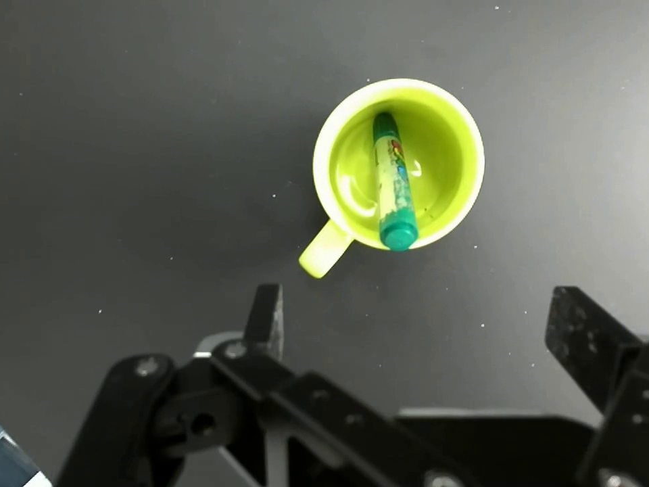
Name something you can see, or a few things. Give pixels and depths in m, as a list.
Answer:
- whole marker [393, 182]: 0.262 m
- handle [326, 249]: 0.273 m

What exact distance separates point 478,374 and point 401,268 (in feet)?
0.32

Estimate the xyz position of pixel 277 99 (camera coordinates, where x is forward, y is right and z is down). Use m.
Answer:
(0.347, -0.033, -0.101)

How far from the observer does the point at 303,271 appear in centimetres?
35.9

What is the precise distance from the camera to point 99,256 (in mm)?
370

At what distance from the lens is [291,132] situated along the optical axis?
1.144ft

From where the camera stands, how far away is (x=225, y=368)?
0.355 ft

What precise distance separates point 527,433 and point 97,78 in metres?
0.36

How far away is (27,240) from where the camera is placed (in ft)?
1.22

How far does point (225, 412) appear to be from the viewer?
11.4 centimetres

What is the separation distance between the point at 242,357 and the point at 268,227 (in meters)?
0.25

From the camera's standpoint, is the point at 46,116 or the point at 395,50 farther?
the point at 46,116

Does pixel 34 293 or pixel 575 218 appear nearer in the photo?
pixel 575 218

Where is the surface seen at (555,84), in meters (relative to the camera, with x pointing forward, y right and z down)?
(0.332, 0.154, -0.106)

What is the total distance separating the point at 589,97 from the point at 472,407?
0.755ft

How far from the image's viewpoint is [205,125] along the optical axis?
0.35 meters

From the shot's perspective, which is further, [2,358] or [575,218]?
[2,358]

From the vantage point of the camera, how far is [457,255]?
0.35 m
